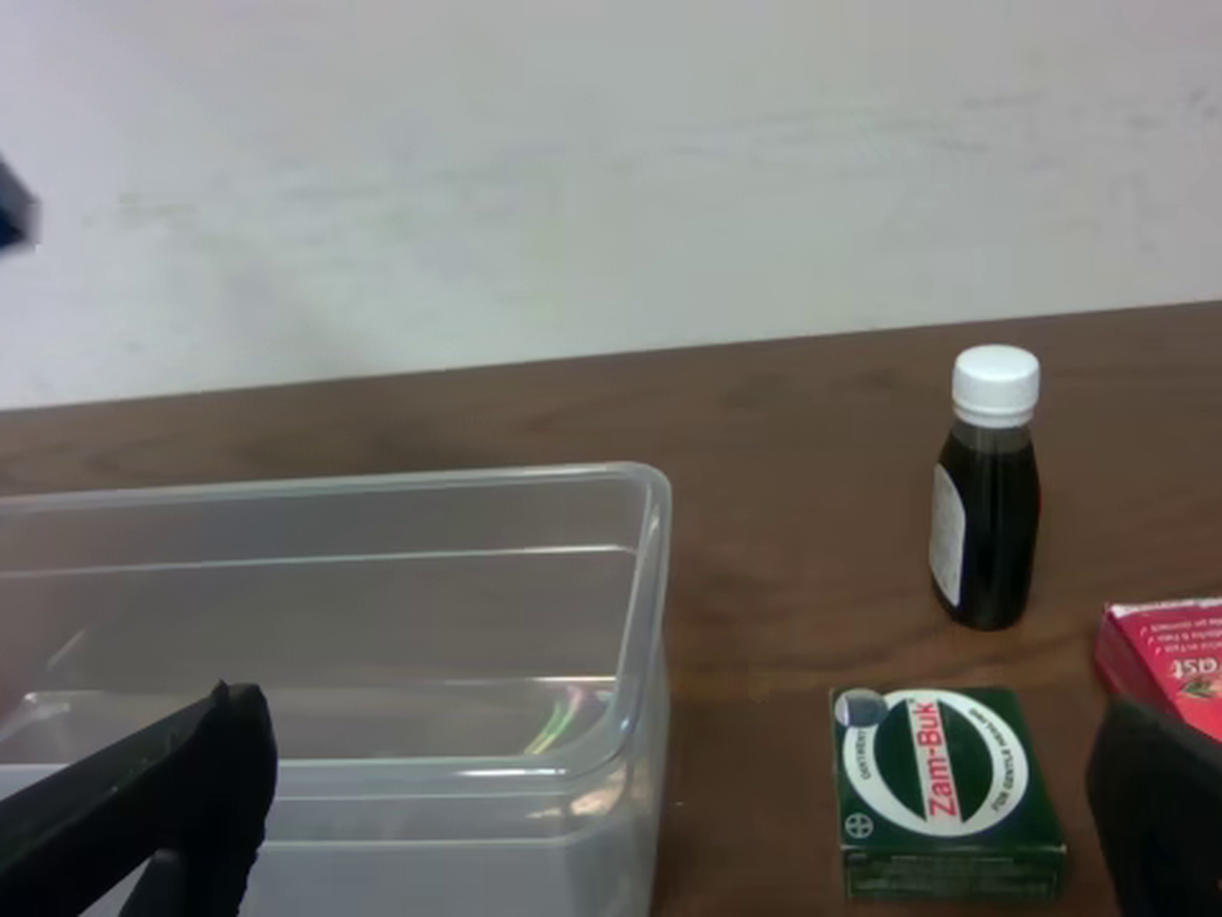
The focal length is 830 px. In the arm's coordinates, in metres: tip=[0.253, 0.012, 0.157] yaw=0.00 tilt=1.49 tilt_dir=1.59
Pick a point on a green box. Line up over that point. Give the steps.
Green box: at (943, 790)
Where the gripper would land: below the image
Offset right in the image ≈ 0.057 m
Offset up in the image ≈ 0.103 m
Image right, in the arm's axes = (cos(yaw), sin(yaw)) = (cos(0.00), sin(0.00)) = (1.000, 0.000)
Image up, in the arm's axes = (-sin(yaw), cos(yaw)) = (0.000, 1.000)
Move = offset right × image right + offset up × image up = 0.057 × (1.000, 0.000) + 0.103 × (0.000, 1.000) = (0.057, 0.103) m
New position = tip + move = (0.253, 0.012) + (0.057, 0.103) = (0.310, 0.115) m
Distance to move = √(0.057² + 0.103²) = 0.118 m
Already lined up (within 0.02 m)? 0.118 ≥ 0.02, so no
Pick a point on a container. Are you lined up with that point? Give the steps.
Container: at (383, 638)
Where the gripper would land: below the image
Offset right in the image ≈ -0.149 m
Offset up in the image ≈ 0.195 m
Image right, in the arm's axes = (cos(yaw), sin(yaw)) = (cos(0.00), sin(0.00)) = (1.000, 0.000)
Image up, in the arm's axes = (-sin(yaw), cos(yaw)) = (0.000, 1.000)
Move = offset right × image right + offset up × image up = -0.149 × (1.000, 0.000) + 0.195 × (0.000, 1.000) = (-0.149, 0.195) m
New position = tip + move = (0.253, 0.012) + (-0.149, 0.195) = (0.104, 0.207) m
Distance to move = √((-0.149)² + 0.195²) = 0.245 m
Lined up (within 0.02 m)? 0.245 ≥ 0.02, so no
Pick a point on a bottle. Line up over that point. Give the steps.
Bottle: at (989, 497)
Where the gripper would land: below the image
Offset right in the image ≈ 0.098 m
Offset up in the image ≈ 0.197 m
Image right, in the arm's axes = (cos(yaw), sin(yaw)) = (cos(0.00), sin(0.00)) = (1.000, 0.000)
Image up, in the arm's axes = (-sin(yaw), cos(yaw)) = (0.000, 1.000)
Move = offset right × image right + offset up × image up = 0.098 × (1.000, 0.000) + 0.197 × (0.000, 1.000) = (0.098, 0.197) m
New position = tip + move = (0.253, 0.012) + (0.098, 0.197) = (0.351, 0.209) m
Distance to move = √(0.098² + 0.197²) = 0.220 m
Already lined up (within 0.02 m)? 0.220 ≥ 0.02, so no
